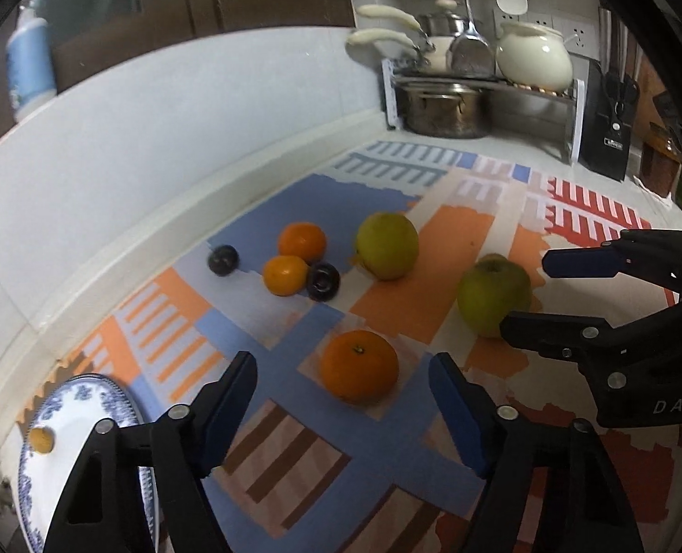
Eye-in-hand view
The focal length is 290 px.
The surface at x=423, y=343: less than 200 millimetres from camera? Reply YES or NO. YES.
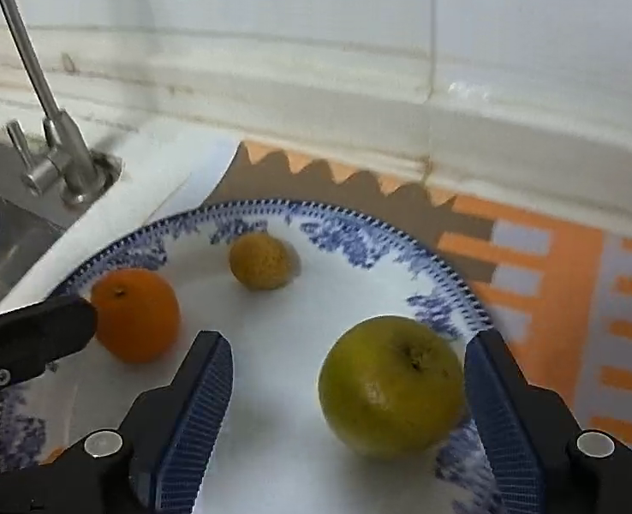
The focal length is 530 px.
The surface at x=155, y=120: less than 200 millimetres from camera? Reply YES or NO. NO.
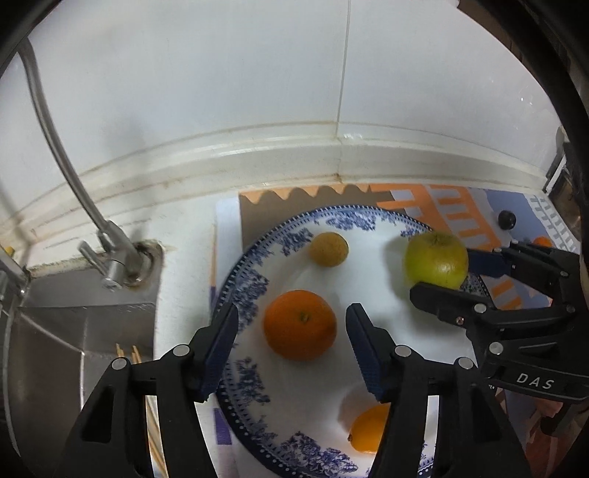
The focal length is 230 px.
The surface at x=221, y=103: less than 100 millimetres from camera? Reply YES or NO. NO.
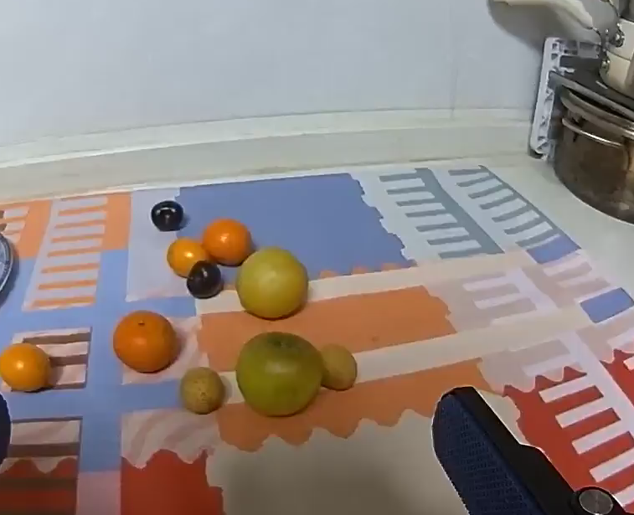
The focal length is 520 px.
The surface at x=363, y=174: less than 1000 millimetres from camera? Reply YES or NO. YES.
